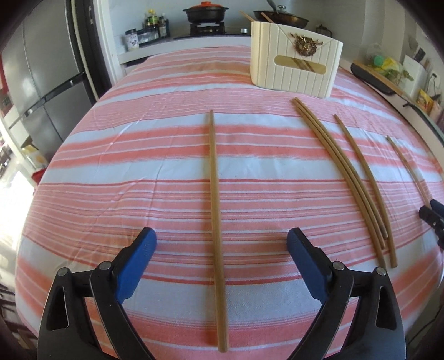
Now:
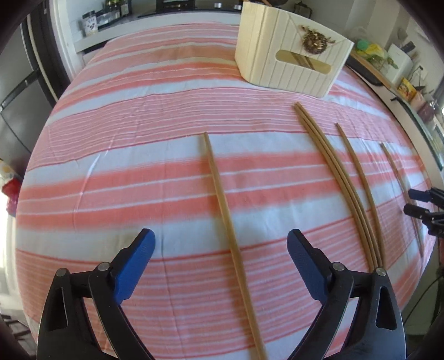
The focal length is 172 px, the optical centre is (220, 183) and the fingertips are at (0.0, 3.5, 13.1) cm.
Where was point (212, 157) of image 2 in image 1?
[212, 124]
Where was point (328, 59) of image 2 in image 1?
[321, 59]
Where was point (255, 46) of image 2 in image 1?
[257, 54]
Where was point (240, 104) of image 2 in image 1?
[244, 97]
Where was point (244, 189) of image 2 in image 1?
[233, 143]
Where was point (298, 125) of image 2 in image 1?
[293, 112]
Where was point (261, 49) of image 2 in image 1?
[262, 56]
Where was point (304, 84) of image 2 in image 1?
[304, 84]
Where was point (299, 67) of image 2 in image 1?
[297, 69]
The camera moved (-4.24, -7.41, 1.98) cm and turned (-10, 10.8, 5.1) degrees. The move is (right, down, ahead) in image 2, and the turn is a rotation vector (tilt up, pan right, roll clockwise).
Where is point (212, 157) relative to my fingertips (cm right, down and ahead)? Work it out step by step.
Same point in image 1: (212, 124)
Lens distortion: small
Without the rotation = (212, 124) rotated by (10, -10.8, -5.1) degrees = (169, 88)
Shift in y = 88 − 157 = -69 px
Pixels from centre = 88 − 183 = -95 px
Depth = (focal length × move down − pixels from centre × move ahead) / shift = (172 × (-7.41) − (-95) × 1.98) / (-69) = (-1274.52 − (-188.1)) / (-69) = -1086.42 / (-69) = 15.7 cm
Right of the camera = (x − centre x) × depth / focal length = (212 − 220) × 15.7 / 172 = -0.7 cm
Down from the camera = (y − centre y) × depth / focal length = (157 − 183) × 15.7 / 172 = -2.4 cm
From the fingertips = (right, down, depth) − fingertips = (-0.7, -2.4, 15.7) − (0.0, 3.5, 13.1) = (-0.7, -5.9, 2.6) cm
Between the fingers? no
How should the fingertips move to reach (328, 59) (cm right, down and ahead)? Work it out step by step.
Same point in image 1: (321, 59)
Lens distortion: too large to triangulate
Depth ≈ 16.0 cm
Right of the camera ≈ 15.6 cm
Down from the camera ≈ -17.9 cm
From the fingertips = (right, down, depth) − fingertips = (15.6, -17.9, 16.0) − (0.0, 3.5, 13.1) = (15.6, -21.4, 2.9) cm
Between the fingers? no
